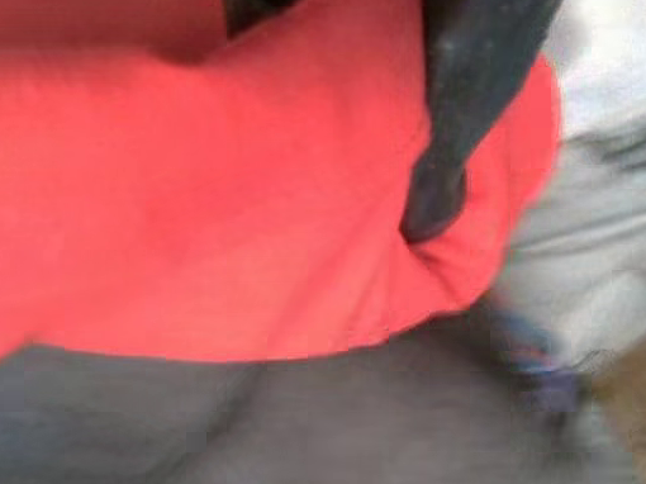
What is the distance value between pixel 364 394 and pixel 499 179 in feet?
0.898

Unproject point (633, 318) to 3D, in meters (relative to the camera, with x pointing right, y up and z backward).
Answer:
(0.580, -0.143, -0.941)

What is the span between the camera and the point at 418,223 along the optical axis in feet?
0.278

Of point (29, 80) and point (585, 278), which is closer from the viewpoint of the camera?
point (29, 80)

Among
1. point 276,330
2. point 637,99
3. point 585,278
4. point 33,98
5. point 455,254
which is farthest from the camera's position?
point 585,278

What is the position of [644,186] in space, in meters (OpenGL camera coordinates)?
(0.501, 0.086, -0.784)

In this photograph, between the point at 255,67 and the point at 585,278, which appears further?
the point at 585,278

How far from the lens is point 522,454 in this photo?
0.350 metres

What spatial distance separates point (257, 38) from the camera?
0.201 ft

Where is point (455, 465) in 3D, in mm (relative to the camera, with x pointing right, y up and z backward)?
(88, -150, -337)

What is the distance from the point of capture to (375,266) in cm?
7.5

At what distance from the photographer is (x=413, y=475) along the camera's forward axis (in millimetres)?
335

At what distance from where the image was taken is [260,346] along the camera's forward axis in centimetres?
7.6

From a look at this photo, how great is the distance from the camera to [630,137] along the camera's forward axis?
73.3 cm

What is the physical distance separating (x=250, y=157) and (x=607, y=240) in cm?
92.4

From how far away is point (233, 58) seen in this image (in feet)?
0.198

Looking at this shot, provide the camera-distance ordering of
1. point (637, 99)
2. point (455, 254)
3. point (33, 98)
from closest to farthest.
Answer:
point (33, 98), point (455, 254), point (637, 99)

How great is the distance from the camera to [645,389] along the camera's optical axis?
0.995 meters

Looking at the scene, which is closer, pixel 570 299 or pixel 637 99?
pixel 637 99

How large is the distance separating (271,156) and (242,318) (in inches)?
0.95

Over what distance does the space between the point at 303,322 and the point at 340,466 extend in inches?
11.87
